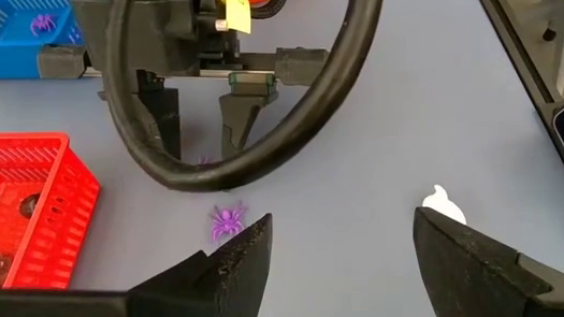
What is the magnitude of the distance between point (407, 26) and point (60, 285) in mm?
333

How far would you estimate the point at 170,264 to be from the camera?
9.51 inches

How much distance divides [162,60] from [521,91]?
0.837 ft

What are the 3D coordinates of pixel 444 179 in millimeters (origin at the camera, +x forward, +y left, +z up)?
(234, -113, -15)

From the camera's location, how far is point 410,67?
28.2 centimetres

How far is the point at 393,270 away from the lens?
214mm

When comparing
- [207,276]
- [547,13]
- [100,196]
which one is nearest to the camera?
[207,276]

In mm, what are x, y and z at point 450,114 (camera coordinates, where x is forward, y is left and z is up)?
(256, -128, 33)

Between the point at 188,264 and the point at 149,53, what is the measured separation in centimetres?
12.3

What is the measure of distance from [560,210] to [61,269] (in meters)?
0.329

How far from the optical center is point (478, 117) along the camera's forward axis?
25.1 cm

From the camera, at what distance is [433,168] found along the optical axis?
0.786ft

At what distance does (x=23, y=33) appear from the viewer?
1.239 feet

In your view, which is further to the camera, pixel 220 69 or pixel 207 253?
pixel 207 253

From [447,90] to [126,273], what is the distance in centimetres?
27.3

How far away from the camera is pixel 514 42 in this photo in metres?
0.274

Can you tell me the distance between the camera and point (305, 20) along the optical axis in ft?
1.061

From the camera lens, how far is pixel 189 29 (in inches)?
6.16

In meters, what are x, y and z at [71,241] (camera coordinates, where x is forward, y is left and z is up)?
(0.244, 0.144, -0.057)

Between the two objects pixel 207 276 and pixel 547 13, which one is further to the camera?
pixel 547 13

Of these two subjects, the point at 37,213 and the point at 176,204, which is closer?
the point at 37,213

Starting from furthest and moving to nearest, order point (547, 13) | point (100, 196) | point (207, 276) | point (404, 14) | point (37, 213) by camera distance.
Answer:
point (547, 13)
point (404, 14)
point (100, 196)
point (37, 213)
point (207, 276)

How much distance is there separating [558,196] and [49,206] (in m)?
0.324
